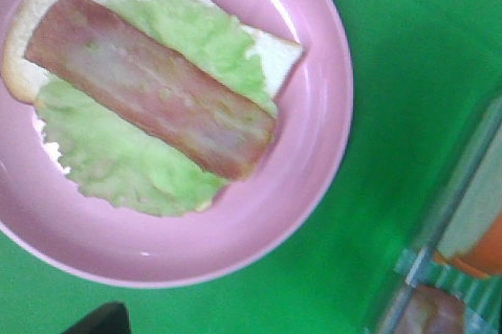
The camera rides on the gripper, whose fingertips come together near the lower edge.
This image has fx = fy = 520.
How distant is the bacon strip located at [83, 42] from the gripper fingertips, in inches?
8.2
